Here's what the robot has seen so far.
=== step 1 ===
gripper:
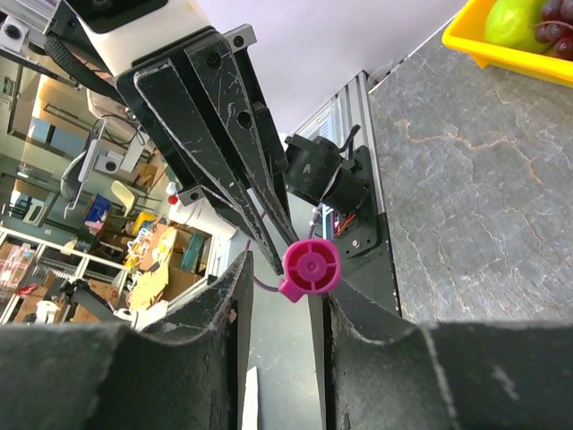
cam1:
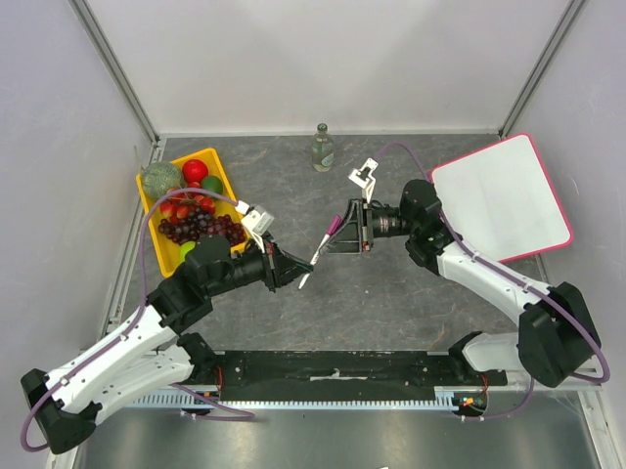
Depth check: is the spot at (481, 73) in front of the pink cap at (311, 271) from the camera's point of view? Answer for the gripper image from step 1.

no

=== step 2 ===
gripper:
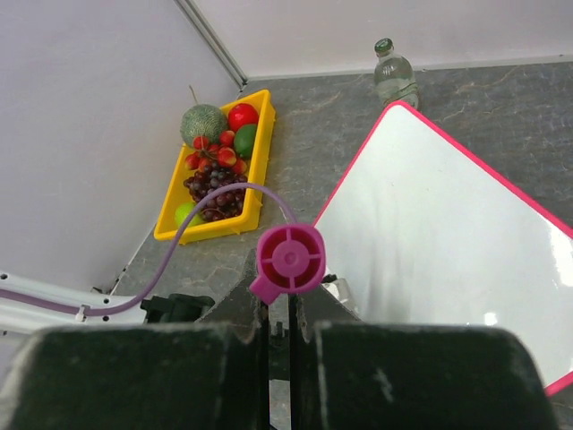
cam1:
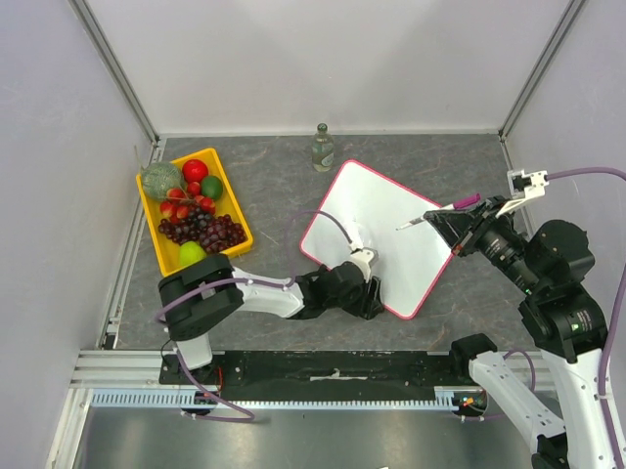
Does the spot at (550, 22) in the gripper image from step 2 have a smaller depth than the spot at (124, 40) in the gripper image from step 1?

no

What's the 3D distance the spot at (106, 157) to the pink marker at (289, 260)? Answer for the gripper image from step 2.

~876mm

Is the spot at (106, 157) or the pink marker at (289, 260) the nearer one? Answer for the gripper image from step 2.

the pink marker at (289, 260)

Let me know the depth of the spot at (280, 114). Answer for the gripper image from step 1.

~819mm

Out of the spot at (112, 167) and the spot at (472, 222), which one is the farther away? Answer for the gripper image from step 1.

the spot at (112, 167)

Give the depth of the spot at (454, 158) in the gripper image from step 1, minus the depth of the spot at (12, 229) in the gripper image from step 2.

-284mm

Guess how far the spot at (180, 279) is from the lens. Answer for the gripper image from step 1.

~2602mm

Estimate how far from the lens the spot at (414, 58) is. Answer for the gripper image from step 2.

~724mm

